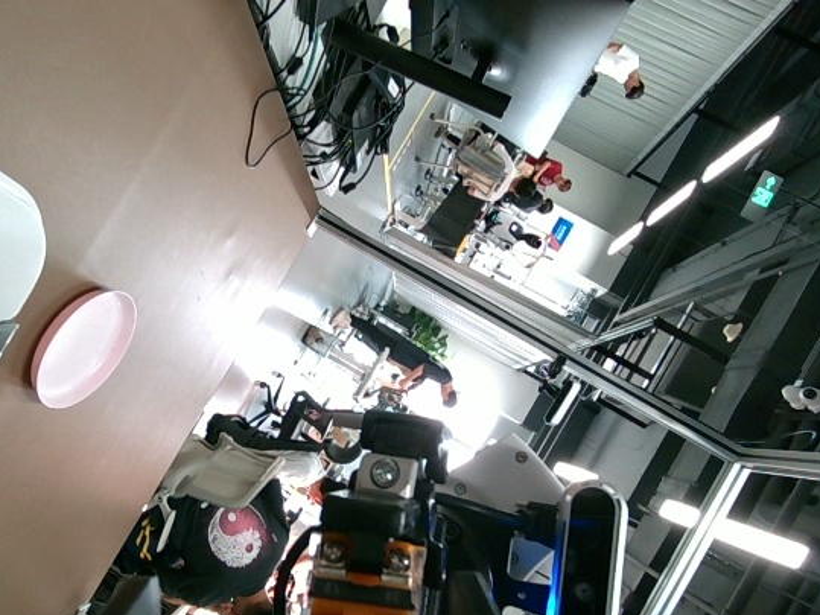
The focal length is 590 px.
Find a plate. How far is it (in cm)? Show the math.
Pixel: (81, 350)
Edge pixels: (42, 400), (123, 292)
Size in the image = sqrt((123 - 42)^2 + (400 - 292)^2) = 135 px
Real size: about 19.1 cm
Depth = focal length * real size / size in the image = 590 * 19.1 / 135 = 83.5 cm
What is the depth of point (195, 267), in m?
1.068
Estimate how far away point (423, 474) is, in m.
0.267
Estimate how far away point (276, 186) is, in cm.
121.7
